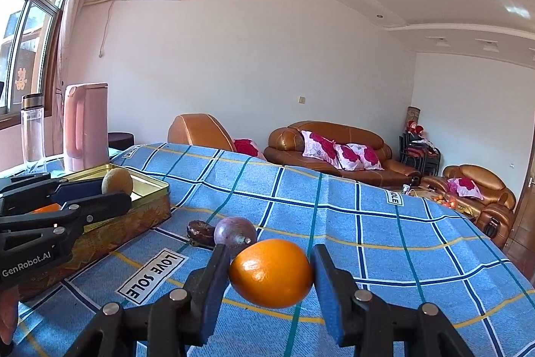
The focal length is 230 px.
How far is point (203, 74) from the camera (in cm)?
228.0
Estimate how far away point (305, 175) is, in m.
0.448
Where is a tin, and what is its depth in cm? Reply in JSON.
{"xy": [145, 202], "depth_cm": 28.4}
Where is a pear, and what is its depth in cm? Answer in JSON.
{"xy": [117, 181], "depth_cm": 14.6}
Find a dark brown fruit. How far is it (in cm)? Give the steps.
Location: (200, 232)
Opposite edges: (199, 244), (203, 220)
Span in pixels = √((203 − 199)² + (244 − 220)²) = 24 px
Actual span ≈ 3.1 cm
Distance = focal length × actual span / span in pixels = 230 × 3.1 / 24 = 29.7 cm
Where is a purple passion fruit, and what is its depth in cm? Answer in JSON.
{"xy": [234, 235], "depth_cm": 25.8}
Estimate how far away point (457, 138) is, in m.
2.910
